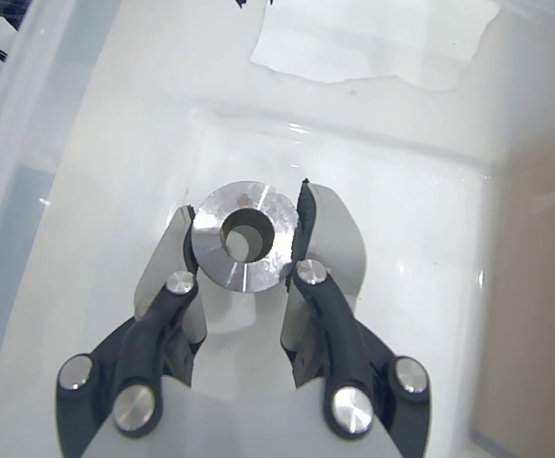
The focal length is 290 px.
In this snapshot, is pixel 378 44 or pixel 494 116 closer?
pixel 378 44

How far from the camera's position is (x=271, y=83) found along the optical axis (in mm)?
131

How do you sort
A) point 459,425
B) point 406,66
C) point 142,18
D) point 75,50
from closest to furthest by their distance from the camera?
1. point 75,50
2. point 142,18
3. point 406,66
4. point 459,425

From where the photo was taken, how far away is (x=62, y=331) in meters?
0.134

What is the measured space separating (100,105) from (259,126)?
89 mm

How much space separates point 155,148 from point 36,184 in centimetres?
9.4

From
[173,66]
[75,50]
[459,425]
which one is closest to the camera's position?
[75,50]

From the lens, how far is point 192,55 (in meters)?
0.119

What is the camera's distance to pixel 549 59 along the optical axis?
9.1 cm

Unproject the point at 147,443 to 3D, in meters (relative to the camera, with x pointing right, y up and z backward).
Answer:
(-0.024, -0.040, -0.053)

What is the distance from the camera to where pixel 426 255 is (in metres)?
0.159

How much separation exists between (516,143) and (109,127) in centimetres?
20.6

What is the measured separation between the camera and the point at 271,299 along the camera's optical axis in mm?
148

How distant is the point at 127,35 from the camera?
80 mm

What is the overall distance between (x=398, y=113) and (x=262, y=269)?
99 millimetres

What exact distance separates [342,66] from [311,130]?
47 millimetres

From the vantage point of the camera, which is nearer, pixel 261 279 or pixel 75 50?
pixel 75 50

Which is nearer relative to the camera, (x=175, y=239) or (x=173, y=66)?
(x=175, y=239)

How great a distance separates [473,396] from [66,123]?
0.204 meters

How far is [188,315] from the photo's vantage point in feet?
0.280

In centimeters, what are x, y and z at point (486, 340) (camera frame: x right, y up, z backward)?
(10.5, -5.7, -15.2)

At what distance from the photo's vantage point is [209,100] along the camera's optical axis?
150 mm

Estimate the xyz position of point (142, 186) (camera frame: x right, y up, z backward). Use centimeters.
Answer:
(-7.1, 2.1, -14.4)
